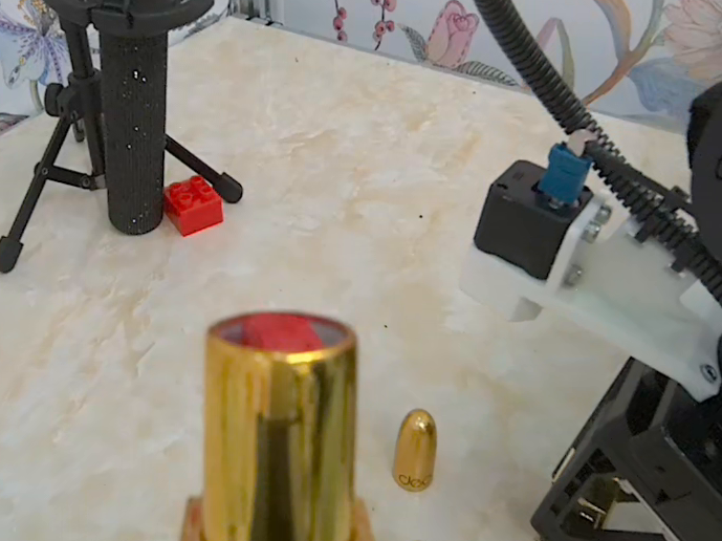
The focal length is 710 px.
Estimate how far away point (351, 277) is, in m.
0.46
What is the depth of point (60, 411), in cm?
37.8
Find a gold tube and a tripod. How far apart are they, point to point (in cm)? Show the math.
Gold tube: pixel (278, 361), depth ≈ 7.2 cm
Tripod: pixel (68, 99), depth ≈ 46.7 cm
Gap in the image plane ≈ 17.2 cm
Depth gap = 46.7 - 7.2 = 39.5 cm
Total distance = √(gap in the image plane² + depth gap²) = √(17.2² + 39.5²) = 43.1 cm
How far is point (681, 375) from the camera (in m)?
0.23
